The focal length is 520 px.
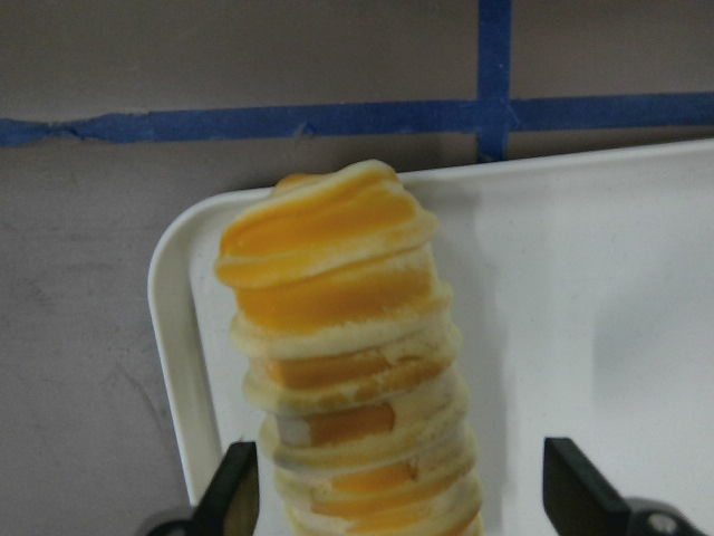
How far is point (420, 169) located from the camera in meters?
0.171

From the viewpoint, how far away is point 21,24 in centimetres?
16.9

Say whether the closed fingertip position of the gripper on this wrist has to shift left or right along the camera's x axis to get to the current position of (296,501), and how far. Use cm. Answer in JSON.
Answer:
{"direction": "left", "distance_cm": 3.1}

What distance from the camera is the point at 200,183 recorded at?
0.580 ft

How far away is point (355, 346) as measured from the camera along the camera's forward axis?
0.441ft

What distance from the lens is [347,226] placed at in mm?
133

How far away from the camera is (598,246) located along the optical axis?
0.170 m

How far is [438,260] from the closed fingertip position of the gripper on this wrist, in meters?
0.064

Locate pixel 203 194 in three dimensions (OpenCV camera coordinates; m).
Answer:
(-0.053, -0.026, 0.178)

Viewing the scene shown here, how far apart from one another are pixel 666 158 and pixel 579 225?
3.2cm

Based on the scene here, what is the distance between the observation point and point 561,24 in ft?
0.520

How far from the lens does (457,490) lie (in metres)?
0.154

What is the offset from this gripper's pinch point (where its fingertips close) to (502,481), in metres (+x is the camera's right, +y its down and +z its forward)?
(0.041, 0.020, 0.029)

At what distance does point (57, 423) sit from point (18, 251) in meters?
0.068

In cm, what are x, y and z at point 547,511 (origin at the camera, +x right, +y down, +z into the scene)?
(5.3, 6.8, 14.4)

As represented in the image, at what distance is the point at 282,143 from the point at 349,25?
0.043 meters

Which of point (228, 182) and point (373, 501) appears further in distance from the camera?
point (228, 182)

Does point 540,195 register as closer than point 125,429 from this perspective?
Yes

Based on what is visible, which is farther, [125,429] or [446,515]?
[125,429]

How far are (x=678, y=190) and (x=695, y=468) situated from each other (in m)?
0.100

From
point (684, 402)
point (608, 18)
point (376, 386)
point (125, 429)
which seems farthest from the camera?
point (125, 429)

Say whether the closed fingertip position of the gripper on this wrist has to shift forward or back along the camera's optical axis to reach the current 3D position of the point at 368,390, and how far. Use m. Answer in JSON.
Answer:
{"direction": "back", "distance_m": 0.024}

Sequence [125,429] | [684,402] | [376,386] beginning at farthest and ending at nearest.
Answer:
[125,429] > [684,402] > [376,386]

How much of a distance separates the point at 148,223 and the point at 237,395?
69mm

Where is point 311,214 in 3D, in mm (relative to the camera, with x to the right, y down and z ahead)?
(-12, -14, 133)

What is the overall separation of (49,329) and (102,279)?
0.098 ft

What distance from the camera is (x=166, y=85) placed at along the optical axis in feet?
0.558
